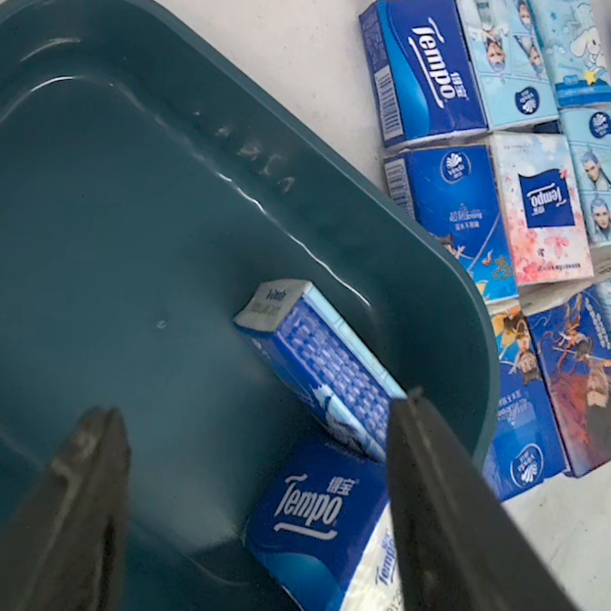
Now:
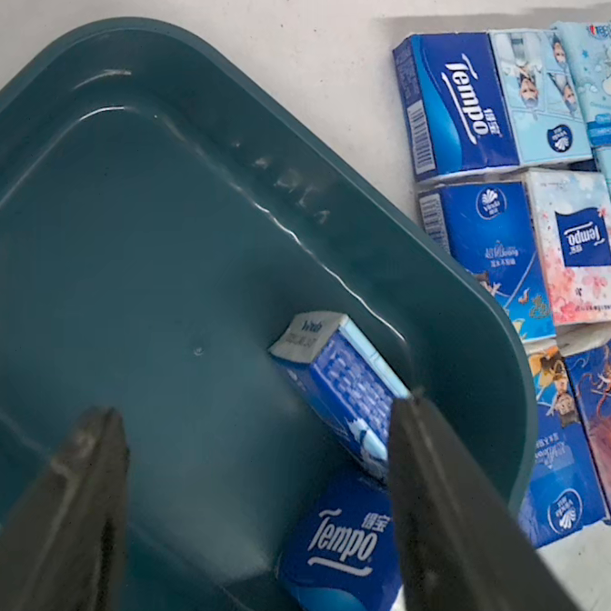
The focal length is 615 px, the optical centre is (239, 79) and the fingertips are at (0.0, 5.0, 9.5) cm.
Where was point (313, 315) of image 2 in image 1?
[278, 284]
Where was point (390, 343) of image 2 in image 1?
[355, 308]
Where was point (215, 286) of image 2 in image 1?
[176, 258]
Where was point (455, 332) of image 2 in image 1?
[421, 297]
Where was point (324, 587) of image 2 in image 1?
[290, 552]
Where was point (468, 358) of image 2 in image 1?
[434, 323]
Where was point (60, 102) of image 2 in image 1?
[10, 71]
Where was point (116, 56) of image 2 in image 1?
[69, 23]
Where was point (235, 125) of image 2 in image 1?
[197, 93]
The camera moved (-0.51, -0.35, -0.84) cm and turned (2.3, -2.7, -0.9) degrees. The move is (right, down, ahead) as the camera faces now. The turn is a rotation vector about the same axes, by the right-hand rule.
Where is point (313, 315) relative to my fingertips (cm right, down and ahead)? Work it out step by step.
Same point in image 1: (278, 284)
Lens distortion: small
Without the rotation = (278, 284) rotated by (-2.3, 2.7, 0.9) degrees = (304, 314)
Parallax in x = 304 - 313 = -9 px, too small to triangulate
Estimated depth ≈ 27.1 cm
Right of the camera ≈ 3.2 cm
Down from the camera ≈ 9.8 cm
Offset = (right, down, depth) - fingertips = (3.2, 9.8, 27.1) - (0.0, 5.0, 9.5) = (3.2, 4.8, 17.6) cm
Between the fingers? no
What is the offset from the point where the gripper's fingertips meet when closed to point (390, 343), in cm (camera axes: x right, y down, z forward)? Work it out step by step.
Same point in image 1: (355, 308)
Lens distortion: small
Without the rotation = (355, 308) rotated by (-2.3, 2.7, 0.9) degrees = (384, 341)
Parallax in x = 384 - 390 = -6 px, too small to triangulate
Estimated depth ≈ 29.6 cm
Right of the camera ≈ 7.2 cm
Down from the camera ≈ 11.9 cm
Offset = (right, down, depth) - fingertips = (7.2, 11.9, 29.6) - (0.0, 5.0, 9.5) = (7.2, 6.9, 20.1) cm
Between the fingers? no
